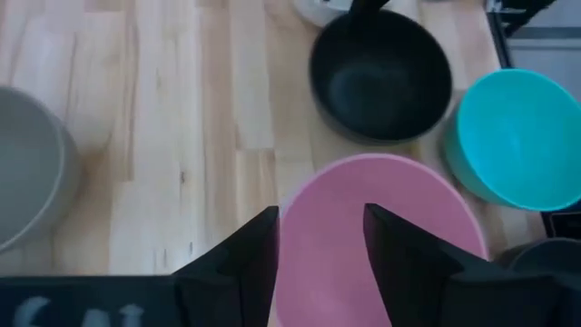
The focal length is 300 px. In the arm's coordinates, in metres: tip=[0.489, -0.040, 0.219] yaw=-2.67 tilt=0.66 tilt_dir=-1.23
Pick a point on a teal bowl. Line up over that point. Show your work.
Teal bowl: at (513, 132)
Going straight down, the gripper lands at: (284, 245)
Error right in the picture ~ 0.272 m
Error up in the picture ~ 0.129 m
Picture right, in the arm's axes = (cos(yaw), sin(yaw)) = (cos(-2.67), sin(-2.67)) = (-0.891, -0.454)
Picture up, in the arm's axes = (-sin(yaw), cos(yaw)) = (0.454, -0.891)
Move = error right * picture right + error up * picture up = 0.272 * (-0.891, -0.454) + 0.129 * (0.454, -0.891) = (-0.184, -0.238) m
New position = tip + move = (0.489, -0.040) + (-0.184, -0.238) = (0.305, -0.278) m
Distance to move = sqrt((-0.184)**2 + (-0.238)**2) = 0.301 m
Lined up to begin with (within 0.02 m)? 0.301 >= 0.02, so no
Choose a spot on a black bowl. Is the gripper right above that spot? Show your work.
Black bowl: at (378, 67)
Going straight down, the gripper lands at: (284, 245)
Error right in the picture ~ 0.111 m
Error up in the picture ~ 0.206 m
Picture right, in the arm's axes = (cos(yaw), sin(yaw)) = (cos(-2.67), sin(-2.67)) = (-0.891, -0.454)
Picture up, in the arm's axes = (-sin(yaw), cos(yaw)) = (0.454, -0.891)
Move = error right * picture right + error up * picture up = 0.111 * (-0.891, -0.454) + 0.206 * (0.454, -0.891) = (-0.005, -0.234) m
New position = tip + move = (0.489, -0.040) + (-0.005, -0.234) = (0.484, -0.274) m
Distance to move = sqrt((-0.005)**2 + (-0.234)**2) = 0.234 m
Lined up (within 0.02 m)? 0.234 >= 0.02, so no
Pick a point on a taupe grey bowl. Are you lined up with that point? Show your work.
Taupe grey bowl: at (39, 154)
Going straight down, the gripper lands at: (284, 245)
Error right in the picture ~ -0.244 m
Error up in the picture ~ 0.083 m
Picture right, in the arm's axes = (cos(yaw), sin(yaw)) = (cos(-2.67), sin(-2.67)) = (-0.891, -0.454)
Picture up, in the arm's axes = (-sin(yaw), cos(yaw)) = (0.454, -0.891)
Move = error right * picture right + error up * picture up = -0.244 * (-0.891, -0.454) + 0.083 * (0.454, -0.891) = (0.255, 0.037) m
New position = tip + move = (0.489, -0.040) + (0.255, 0.037) = (0.744, -0.003) m
Distance to move = sqrt(0.255**2 + 0.037**2) = 0.258 m
Lined up (within 0.02 m)? 0.258 >= 0.02, so no
